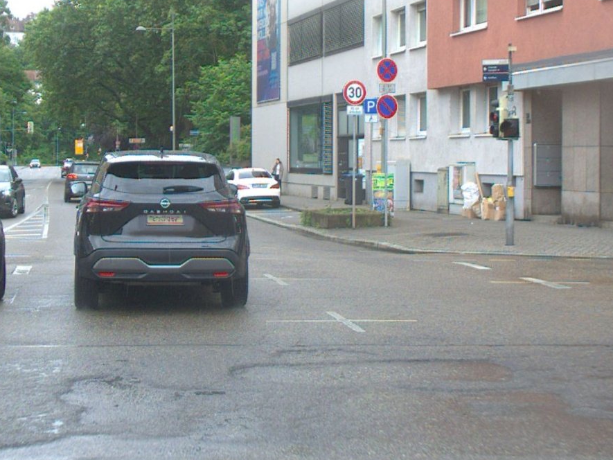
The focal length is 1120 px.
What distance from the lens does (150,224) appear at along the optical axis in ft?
34.9

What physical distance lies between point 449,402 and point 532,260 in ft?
37.7

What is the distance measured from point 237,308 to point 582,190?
1764 cm

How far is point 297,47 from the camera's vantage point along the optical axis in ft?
162

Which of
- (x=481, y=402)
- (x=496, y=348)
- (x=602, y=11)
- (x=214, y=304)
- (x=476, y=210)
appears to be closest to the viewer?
(x=481, y=402)

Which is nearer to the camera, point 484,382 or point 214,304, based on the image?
point 484,382

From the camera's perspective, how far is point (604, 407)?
24.0 ft

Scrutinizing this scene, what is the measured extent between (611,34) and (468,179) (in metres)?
7.89

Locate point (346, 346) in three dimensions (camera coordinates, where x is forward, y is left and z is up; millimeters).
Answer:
(9280, -319, -902)

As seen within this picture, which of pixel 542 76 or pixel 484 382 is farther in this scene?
pixel 542 76

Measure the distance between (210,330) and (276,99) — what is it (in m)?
43.1

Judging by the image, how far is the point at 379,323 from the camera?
10483 mm

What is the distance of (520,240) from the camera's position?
23404 millimetres

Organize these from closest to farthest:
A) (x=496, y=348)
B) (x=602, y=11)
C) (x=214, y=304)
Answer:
1. (x=496, y=348)
2. (x=214, y=304)
3. (x=602, y=11)

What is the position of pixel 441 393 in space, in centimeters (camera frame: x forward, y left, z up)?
(763, -89, -103)

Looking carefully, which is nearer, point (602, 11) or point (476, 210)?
point (602, 11)

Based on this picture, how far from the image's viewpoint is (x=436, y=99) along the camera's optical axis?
34857 mm

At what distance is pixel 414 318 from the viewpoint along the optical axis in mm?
10850

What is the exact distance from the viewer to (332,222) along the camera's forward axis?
93.5 feet

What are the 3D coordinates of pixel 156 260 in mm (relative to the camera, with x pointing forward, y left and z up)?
(10609, 1427, -280)

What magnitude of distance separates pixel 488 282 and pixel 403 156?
23.2 metres

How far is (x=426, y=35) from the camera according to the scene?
36778 millimetres

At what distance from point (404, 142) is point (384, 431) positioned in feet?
102
